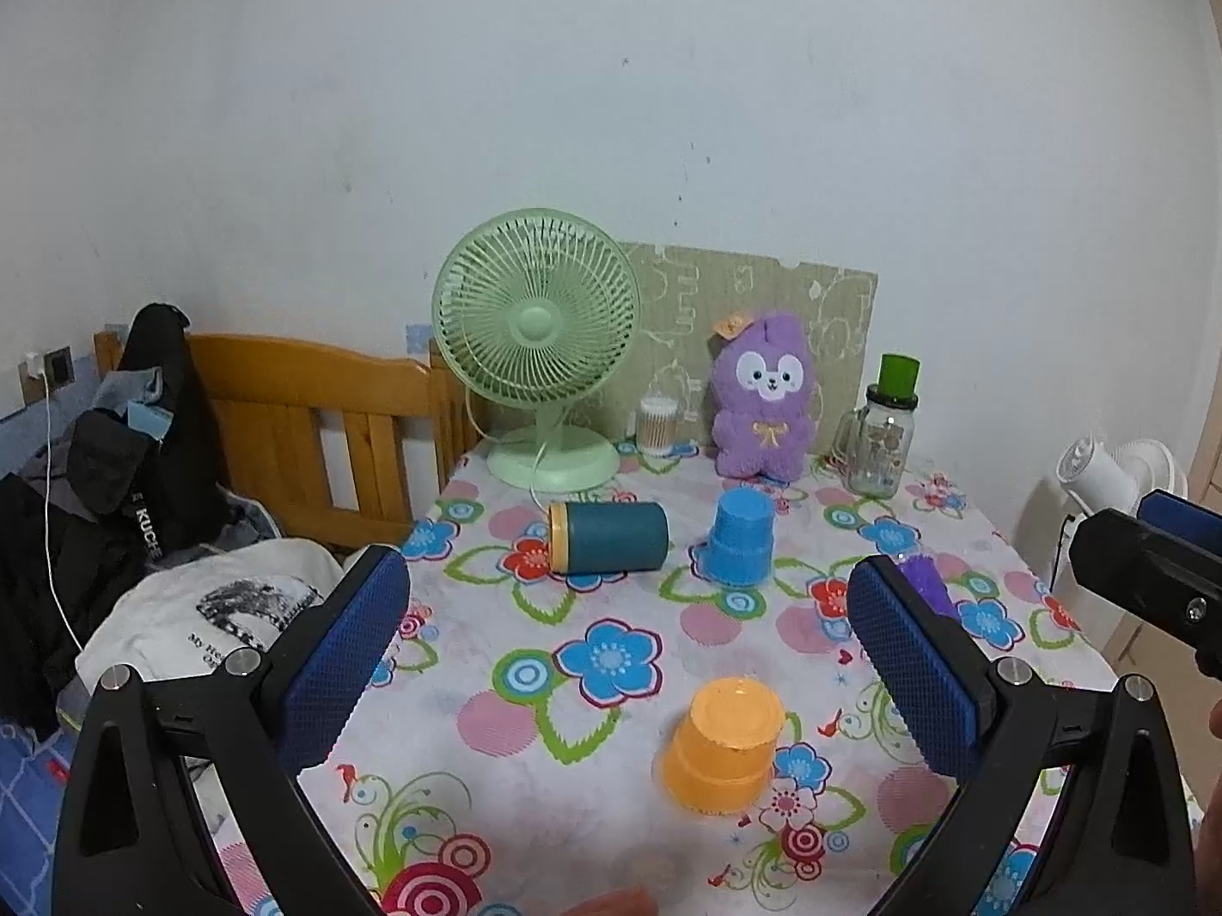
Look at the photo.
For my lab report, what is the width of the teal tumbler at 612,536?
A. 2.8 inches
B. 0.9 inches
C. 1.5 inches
A
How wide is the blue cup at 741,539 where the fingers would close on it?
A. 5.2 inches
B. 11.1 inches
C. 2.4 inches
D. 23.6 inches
C
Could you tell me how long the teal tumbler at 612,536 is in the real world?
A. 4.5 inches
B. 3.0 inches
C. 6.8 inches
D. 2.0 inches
A
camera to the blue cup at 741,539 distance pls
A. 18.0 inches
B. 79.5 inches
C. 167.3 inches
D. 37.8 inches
A
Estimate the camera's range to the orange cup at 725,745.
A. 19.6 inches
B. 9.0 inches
B
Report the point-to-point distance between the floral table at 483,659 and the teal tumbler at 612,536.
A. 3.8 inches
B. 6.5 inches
B
